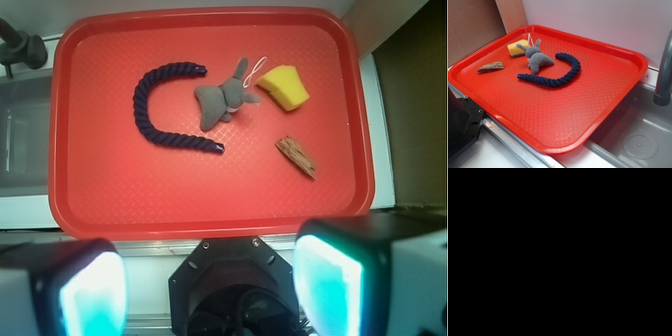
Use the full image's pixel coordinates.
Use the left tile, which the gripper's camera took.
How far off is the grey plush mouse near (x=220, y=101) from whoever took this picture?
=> 10.4 in
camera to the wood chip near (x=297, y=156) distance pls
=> 10.8 in
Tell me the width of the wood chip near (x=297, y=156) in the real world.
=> 0.8 in
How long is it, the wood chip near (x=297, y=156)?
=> 2.3 in
